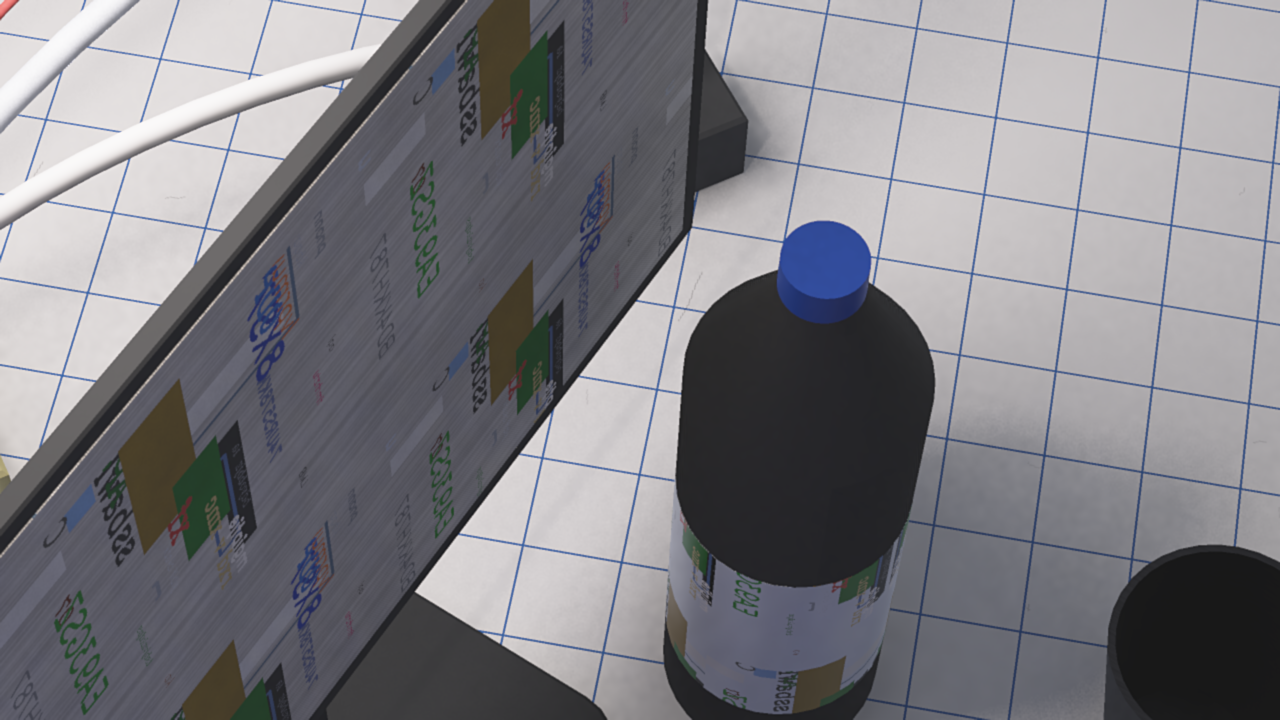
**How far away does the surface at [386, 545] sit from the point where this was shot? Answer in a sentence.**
I'd estimate 115.5 cm.

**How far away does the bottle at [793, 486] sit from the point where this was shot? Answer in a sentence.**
I'd estimate 109.7 cm.

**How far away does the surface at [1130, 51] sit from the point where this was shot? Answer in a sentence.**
I'd estimate 147.3 cm.

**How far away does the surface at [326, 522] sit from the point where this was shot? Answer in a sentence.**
I'd estimate 108.3 cm.

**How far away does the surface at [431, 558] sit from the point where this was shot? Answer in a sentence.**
I'd estimate 121.4 cm.

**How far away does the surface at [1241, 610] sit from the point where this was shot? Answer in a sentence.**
I'd estimate 125.9 cm.

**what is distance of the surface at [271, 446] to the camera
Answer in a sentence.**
I'd estimate 100.0 cm.

